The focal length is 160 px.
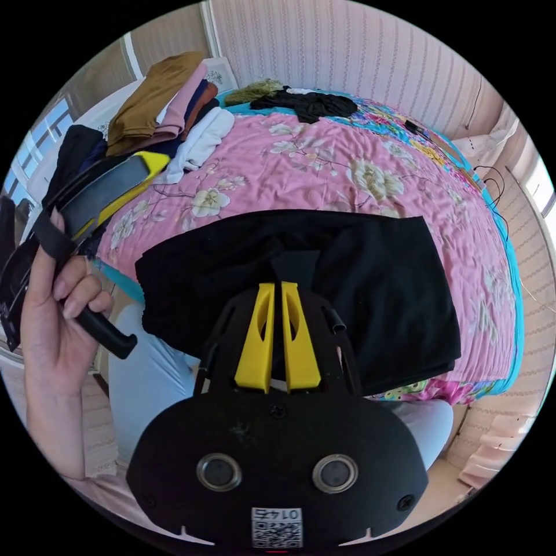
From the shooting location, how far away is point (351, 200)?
0.731 feet

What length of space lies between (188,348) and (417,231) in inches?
13.45

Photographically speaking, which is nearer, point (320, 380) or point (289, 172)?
point (320, 380)

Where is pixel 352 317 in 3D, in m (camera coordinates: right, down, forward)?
(0.077, 0.036, 0.158)

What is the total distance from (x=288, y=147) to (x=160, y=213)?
29.8 cm

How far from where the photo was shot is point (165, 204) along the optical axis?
240mm

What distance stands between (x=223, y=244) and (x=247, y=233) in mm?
31

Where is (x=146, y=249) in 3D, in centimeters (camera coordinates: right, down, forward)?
(-22.2, -5.6, 21.7)

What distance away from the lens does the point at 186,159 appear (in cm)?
24.1

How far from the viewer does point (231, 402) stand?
45 millimetres

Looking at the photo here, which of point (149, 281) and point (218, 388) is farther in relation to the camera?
point (149, 281)

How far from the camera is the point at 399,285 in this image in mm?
161

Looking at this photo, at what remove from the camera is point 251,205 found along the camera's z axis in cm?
22.6

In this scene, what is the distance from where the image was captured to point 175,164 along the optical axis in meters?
0.234

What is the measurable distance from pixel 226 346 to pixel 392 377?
0.578ft

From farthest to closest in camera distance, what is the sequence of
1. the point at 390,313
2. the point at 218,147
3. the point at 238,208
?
the point at 218,147, the point at 238,208, the point at 390,313

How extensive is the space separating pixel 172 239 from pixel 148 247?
3.04 inches

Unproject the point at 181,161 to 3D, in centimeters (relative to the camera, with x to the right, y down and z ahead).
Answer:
(-19.4, -24.2, 23.6)

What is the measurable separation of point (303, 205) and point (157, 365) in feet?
1.026

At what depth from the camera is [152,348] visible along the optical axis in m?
0.177

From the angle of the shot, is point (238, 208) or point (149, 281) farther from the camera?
point (238, 208)

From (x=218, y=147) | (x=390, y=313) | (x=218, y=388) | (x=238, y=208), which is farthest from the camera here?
(x=218, y=147)

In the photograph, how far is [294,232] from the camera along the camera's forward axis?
0.179m
